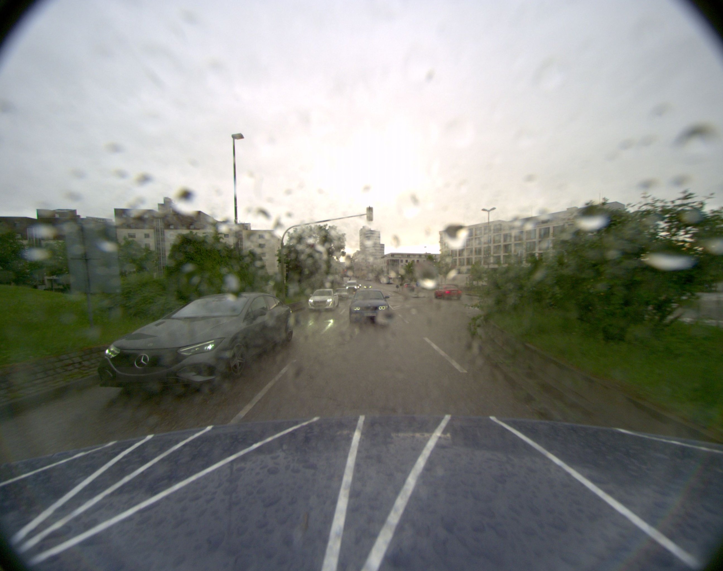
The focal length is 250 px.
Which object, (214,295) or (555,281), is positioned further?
(214,295)

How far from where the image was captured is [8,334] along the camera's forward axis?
6.10 m

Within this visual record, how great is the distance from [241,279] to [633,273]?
576 inches

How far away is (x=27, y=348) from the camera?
4.92 meters

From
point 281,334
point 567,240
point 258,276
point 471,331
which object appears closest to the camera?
point 567,240

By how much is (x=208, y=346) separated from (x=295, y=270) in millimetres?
33966

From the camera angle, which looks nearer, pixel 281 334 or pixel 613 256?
pixel 613 256

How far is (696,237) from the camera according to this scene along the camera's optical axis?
3145mm

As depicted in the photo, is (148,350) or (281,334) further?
(281,334)

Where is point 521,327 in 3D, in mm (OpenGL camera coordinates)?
(3015, -750, -4834)

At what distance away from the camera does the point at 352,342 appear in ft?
24.2

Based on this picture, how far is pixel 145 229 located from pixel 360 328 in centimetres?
8760

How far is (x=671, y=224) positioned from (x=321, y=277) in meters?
35.5

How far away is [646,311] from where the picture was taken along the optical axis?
3.03m

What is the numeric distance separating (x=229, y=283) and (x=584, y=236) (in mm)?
12674

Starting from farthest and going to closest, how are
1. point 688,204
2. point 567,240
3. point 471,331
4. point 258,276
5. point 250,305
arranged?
1. point 258,276
2. point 471,331
3. point 250,305
4. point 567,240
5. point 688,204

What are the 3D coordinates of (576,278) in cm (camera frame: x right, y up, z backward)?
(342, 16, -407)

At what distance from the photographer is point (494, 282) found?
7827mm

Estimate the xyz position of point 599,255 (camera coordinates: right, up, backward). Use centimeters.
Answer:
(313, 43, -337)

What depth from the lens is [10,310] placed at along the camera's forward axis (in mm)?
8150

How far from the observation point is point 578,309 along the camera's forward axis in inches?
155

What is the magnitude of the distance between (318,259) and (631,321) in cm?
3514

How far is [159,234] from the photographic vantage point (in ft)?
240
